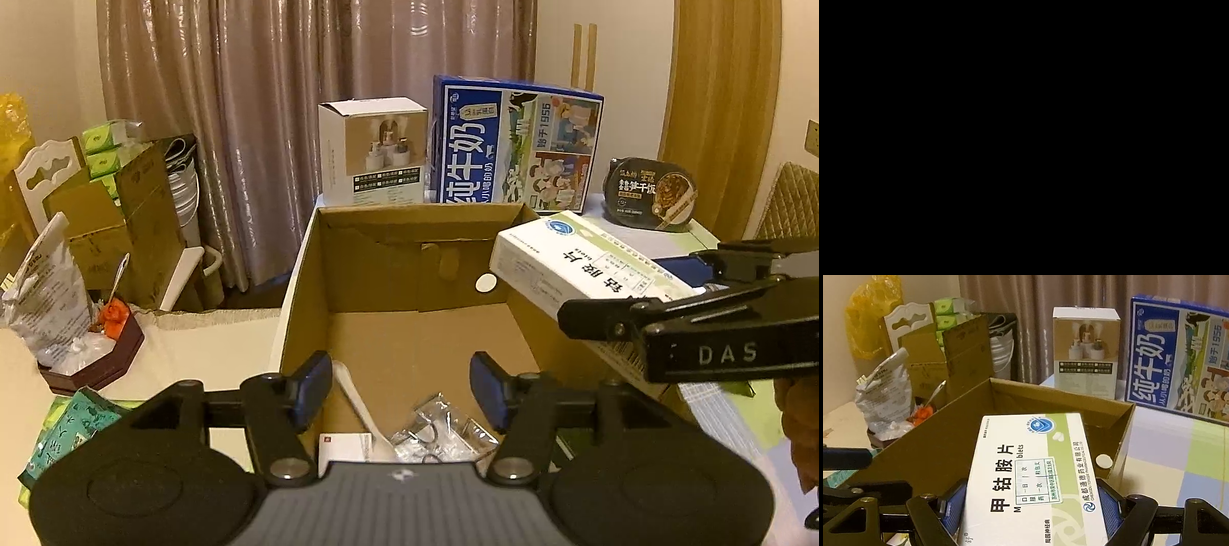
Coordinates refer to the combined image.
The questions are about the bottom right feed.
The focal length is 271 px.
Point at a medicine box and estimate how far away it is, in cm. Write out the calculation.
Location: (1032, 476)
Endpoints: (966, 489), (1097, 489)
Span in the image = 1097 - 966 = 131 px
Actual span ≈ 5.7 cm
Depth = focal length × actual span / span in the image = 271 × 5.7 / 131 = 11.8 cm
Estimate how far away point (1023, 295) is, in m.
1.456
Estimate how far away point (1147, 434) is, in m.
0.450
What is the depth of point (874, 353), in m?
1.197
